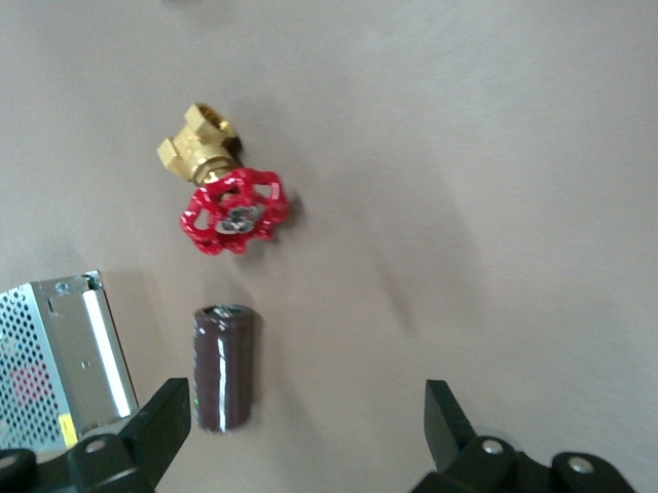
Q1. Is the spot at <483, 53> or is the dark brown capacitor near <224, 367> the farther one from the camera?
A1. The dark brown capacitor near <224, 367>.

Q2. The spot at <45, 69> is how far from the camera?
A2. 260 mm.

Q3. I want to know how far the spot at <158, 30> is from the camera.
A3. 226 mm.

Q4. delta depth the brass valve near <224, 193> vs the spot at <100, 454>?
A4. 71 mm.

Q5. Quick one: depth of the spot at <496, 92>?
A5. 168 mm.

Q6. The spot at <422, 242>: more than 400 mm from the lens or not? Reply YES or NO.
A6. NO.

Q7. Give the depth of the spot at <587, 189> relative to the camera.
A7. 160 mm.

